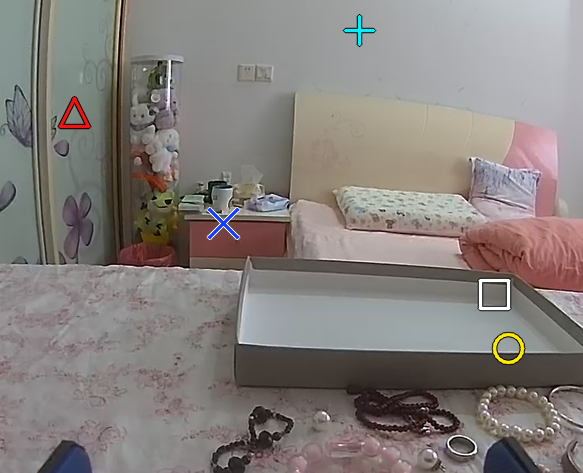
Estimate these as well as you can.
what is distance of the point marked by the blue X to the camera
Roughly 210 cm from the viewpoint.

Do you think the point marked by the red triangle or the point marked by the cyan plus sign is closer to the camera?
The point marked by the red triangle is the nearer one.

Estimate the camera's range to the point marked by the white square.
The camera is 53 cm from the point marked by the white square.

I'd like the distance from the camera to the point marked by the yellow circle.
Roughly 42 cm from the viewpoint.

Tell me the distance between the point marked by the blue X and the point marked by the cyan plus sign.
120 cm

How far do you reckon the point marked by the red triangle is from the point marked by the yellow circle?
Just about 179 cm.

